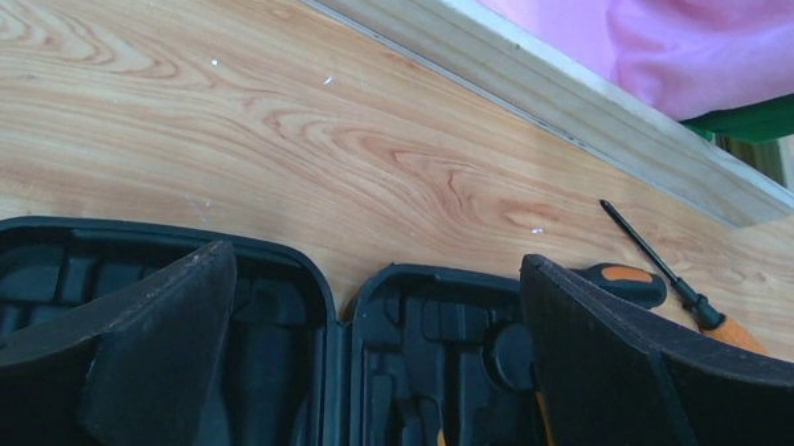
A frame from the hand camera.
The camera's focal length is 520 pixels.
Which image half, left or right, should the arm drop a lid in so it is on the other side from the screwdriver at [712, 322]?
left
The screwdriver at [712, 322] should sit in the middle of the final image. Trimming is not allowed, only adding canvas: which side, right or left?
right
